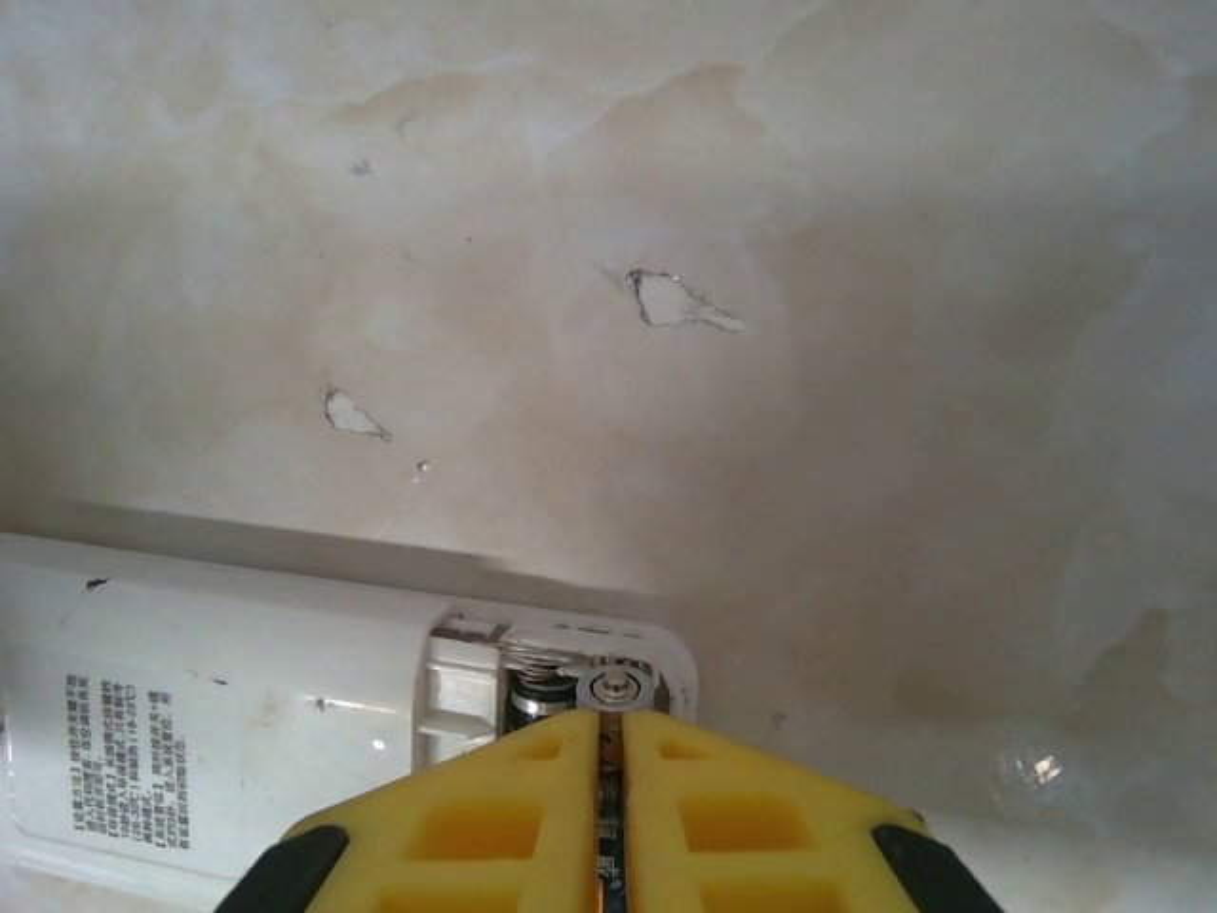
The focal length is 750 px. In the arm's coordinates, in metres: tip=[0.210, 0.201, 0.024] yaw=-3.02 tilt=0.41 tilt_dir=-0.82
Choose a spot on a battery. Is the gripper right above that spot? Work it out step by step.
Battery: pixel (611, 691)
Where the gripper would land: (642, 690)
Gap right in the image ≈ -0.001 m
Gap up in the image ≈ 0.005 m
Image right, in the arm's axes = (cos(yaw), sin(yaw)) = (cos(-3.02), sin(-3.02)) = (-0.993, -0.121)
Image up, in the arm's axes = (-sin(yaw), cos(yaw)) = (0.121, -0.993)
Move = gap right * image right + gap up * image up = -0.001 * (-0.993, -0.121) + 0.005 * (0.121, -0.993) = (0.002, -0.005) m
Target = tip + move = (0.210, 0.201) + (0.002, -0.005) = (0.212, 0.196) m
Length of the move = sqrt(0.002^2 + (-0.005)^2) = 0.005 m
Lined up (within 0.02 m)? 0.005 < 0.02, so yes
